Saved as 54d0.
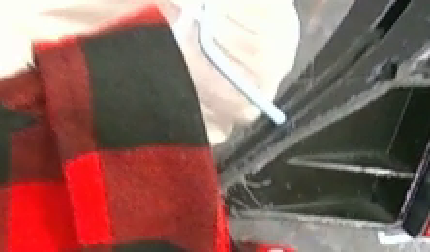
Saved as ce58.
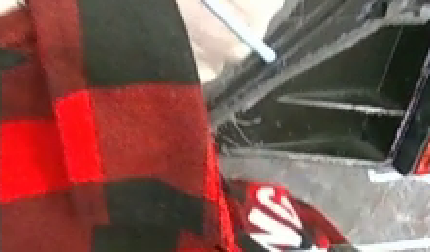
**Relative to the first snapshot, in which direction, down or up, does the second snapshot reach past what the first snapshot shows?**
down

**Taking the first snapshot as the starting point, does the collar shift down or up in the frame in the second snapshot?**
up

